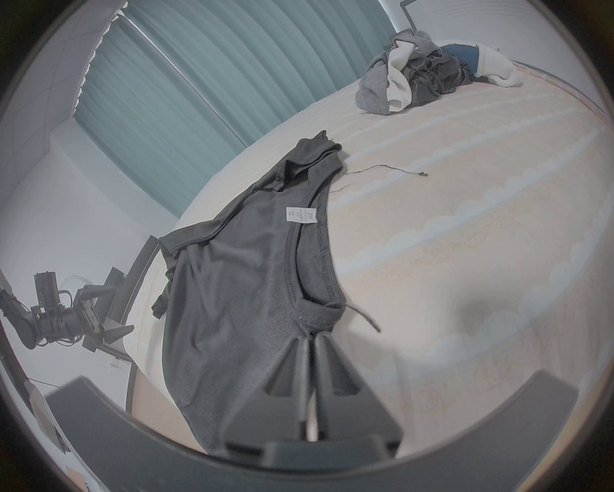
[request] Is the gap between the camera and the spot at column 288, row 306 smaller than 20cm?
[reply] yes
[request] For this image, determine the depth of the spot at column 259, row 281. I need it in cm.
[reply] 15.4cm or so.
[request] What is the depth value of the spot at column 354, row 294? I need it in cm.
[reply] Looks like 10.9cm.
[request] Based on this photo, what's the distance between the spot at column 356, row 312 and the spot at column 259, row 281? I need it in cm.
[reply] Best guess: 9.5cm.
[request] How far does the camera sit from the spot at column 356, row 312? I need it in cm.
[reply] 10.2cm or so.
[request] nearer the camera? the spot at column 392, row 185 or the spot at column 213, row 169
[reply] The spot at column 392, row 185 is in front.
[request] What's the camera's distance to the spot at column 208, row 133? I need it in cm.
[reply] 131.2cm from the camera.
